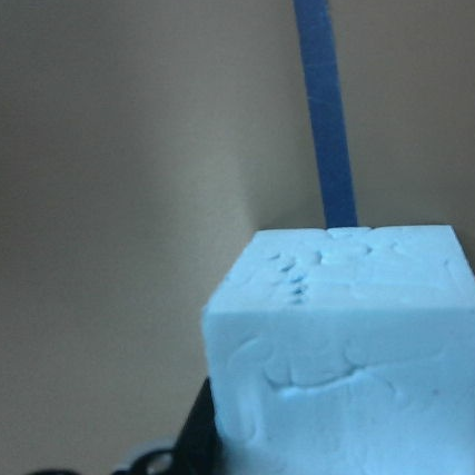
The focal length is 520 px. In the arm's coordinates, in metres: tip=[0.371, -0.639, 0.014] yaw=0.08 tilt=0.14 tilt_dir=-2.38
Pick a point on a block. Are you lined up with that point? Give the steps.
Block: pixel (344, 333)
Spot straight below the gripper: (355, 369)
Offset right in the image ≈ 0.000 m
Offset up in the image ≈ 0.042 m
Image right, in the arm's axes = (cos(yaw), sin(yaw)) = (cos(0.08), sin(0.08)) = (0.997, 0.080)
Image up, in the arm's axes = (-sin(yaw), cos(yaw)) = (-0.080, 0.997)
Move = offset right · image right + offset up · image up = 0.000 · (0.997, 0.080) + 0.042 · (-0.080, 0.997) = (-0.003, 0.042) m
Target = tip + move = (0.371, -0.639) + (-0.003, 0.042) = (0.368, -0.597) m
Distance to move = √((-0.003)² + 0.042²) = 0.042 m
Lined up (within 0.02 m)? 0.042 ≥ 0.02, so no
